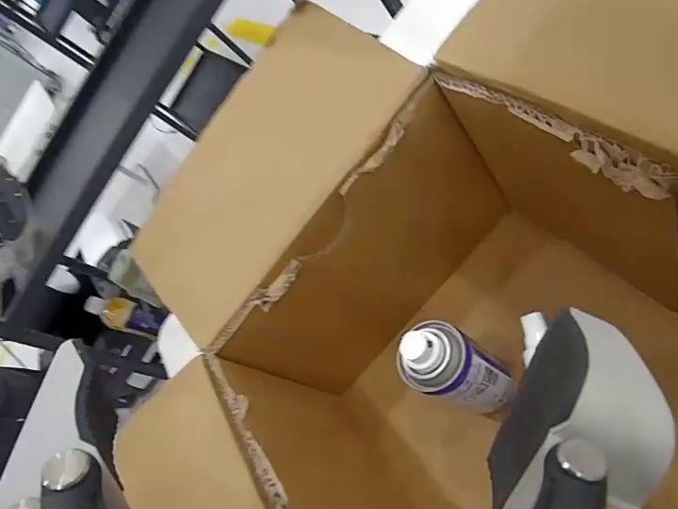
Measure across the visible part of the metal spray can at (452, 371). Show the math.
Real size ≈ 3.9 cm
Endpoints: (437, 397), (473, 340)
Apparent size = sqrt((473 - 437)^2 + (397 - 340)^2) = 67 px
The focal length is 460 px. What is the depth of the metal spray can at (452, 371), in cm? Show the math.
Depth = focal length * real size / apparent size = 460 * 3.9 / 67 = 26.8 cm
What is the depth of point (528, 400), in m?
0.092
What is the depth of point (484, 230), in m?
0.373
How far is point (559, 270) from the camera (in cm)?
32.7
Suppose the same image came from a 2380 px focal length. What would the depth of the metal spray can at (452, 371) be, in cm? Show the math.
Depth = focal length * real size / apparent size = 2380 * 3.9 / 67 = 138.5 cm
